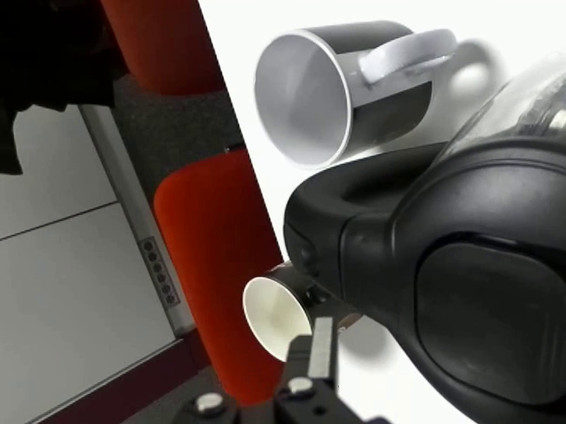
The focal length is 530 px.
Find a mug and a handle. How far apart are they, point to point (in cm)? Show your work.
Mug: pixel (317, 106), depth ≈ 39.2 cm
Handle: pixel (418, 51), depth ≈ 31.5 cm
Offset in the image plane ≈ 6.5 cm
Depth offset = 39.2 - 31.5 = 7.7 cm
Total distance = √(offset in the image plane² + depth offset²) = √(6.5² + 7.7²) = 10.1 cm
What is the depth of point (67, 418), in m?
1.875
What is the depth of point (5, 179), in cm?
174.2
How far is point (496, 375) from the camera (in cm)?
18.3
